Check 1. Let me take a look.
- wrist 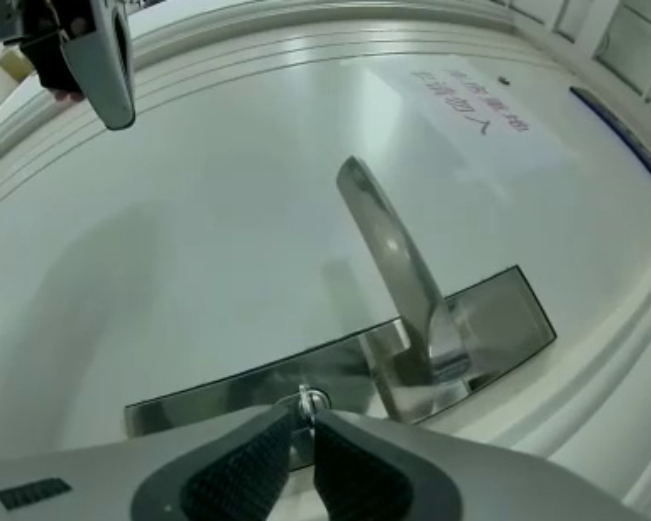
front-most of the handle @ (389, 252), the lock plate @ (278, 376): The handle
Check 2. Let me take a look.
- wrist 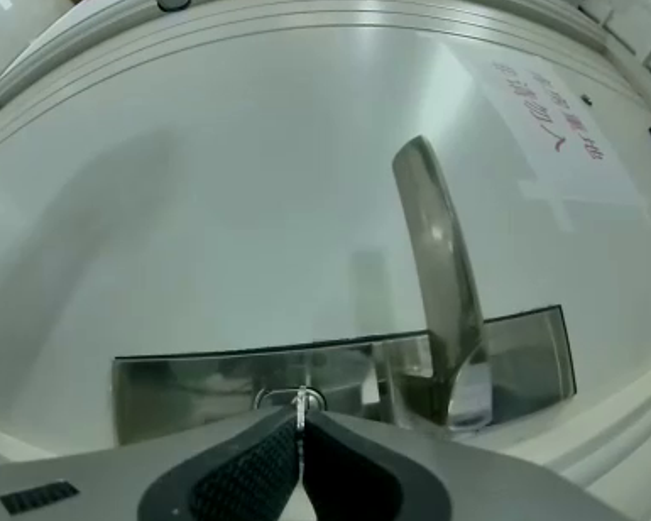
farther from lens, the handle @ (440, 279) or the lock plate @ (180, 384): The lock plate
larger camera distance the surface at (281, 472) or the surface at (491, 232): The surface at (491, 232)
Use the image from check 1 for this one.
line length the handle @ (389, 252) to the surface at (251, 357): 0.115 m
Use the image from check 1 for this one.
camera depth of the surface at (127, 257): 0.202 m
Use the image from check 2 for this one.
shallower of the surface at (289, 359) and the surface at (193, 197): The surface at (289, 359)
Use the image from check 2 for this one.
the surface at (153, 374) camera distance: 0.138 m
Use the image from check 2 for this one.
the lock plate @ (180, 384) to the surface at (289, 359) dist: 0.074 m
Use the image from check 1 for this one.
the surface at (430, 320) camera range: 0.112 m
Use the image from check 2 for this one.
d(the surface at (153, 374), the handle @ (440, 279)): 0.179 m
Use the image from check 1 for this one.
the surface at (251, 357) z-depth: 0.163 m
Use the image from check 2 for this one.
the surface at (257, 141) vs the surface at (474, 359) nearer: The surface at (474, 359)
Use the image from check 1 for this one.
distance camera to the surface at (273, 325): 0.175 m
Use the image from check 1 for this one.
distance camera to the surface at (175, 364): 0.158 m
